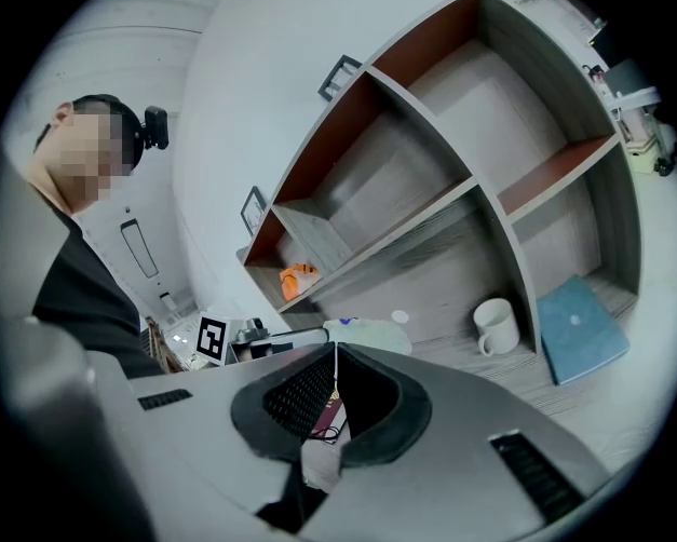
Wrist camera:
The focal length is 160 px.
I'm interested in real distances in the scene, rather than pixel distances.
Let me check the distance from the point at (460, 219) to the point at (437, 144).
The distance is about 15.0cm.
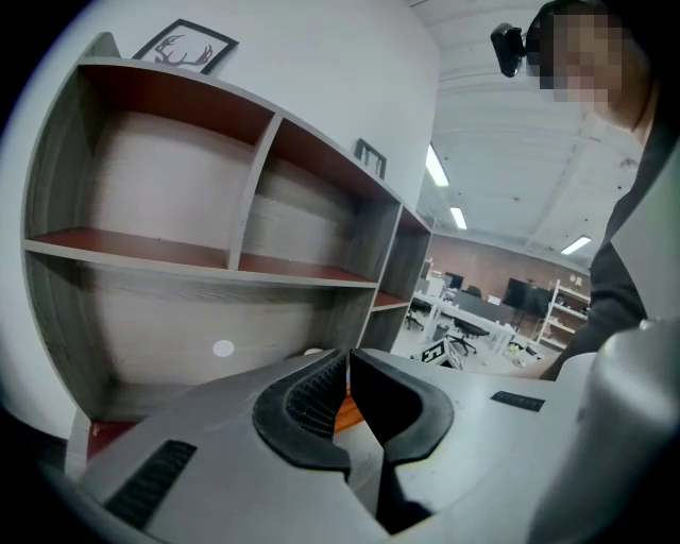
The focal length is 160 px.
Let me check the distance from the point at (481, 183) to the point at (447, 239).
The distance is about 266.3cm.
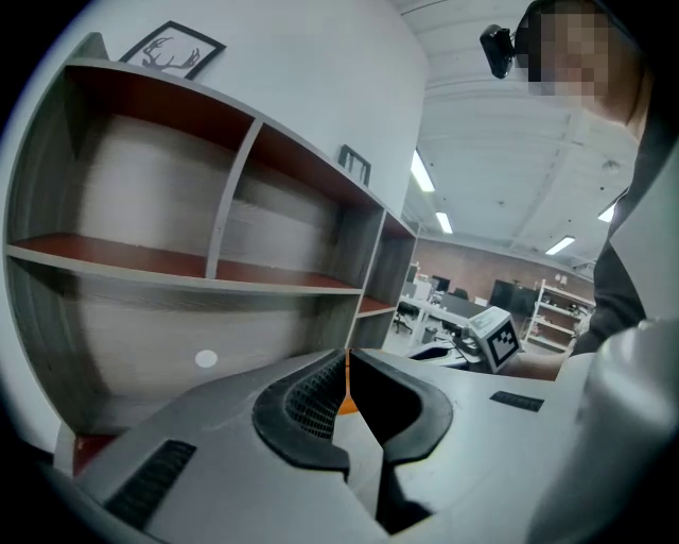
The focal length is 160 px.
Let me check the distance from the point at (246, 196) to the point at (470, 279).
The distance is about 544.5cm.
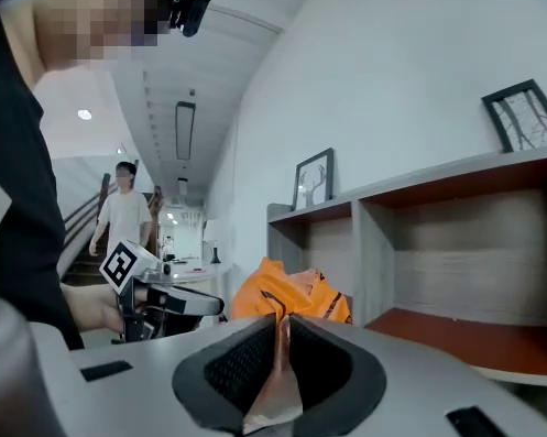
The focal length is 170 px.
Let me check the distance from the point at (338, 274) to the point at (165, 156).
The distance is about 347.6cm.
